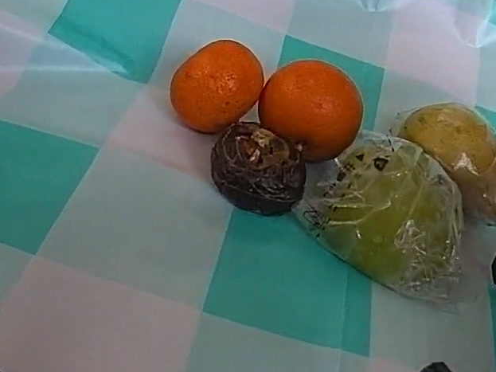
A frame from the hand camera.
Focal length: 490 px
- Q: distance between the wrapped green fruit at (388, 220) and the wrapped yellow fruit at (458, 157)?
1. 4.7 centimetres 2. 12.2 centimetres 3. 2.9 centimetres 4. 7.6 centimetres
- 1
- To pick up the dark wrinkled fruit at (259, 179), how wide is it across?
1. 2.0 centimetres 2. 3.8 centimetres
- 2
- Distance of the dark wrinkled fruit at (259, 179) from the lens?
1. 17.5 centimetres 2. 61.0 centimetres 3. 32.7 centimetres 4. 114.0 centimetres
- 1
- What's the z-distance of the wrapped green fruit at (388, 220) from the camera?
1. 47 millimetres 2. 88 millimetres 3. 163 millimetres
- 3
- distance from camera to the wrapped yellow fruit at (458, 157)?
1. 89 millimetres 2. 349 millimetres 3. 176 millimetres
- 3
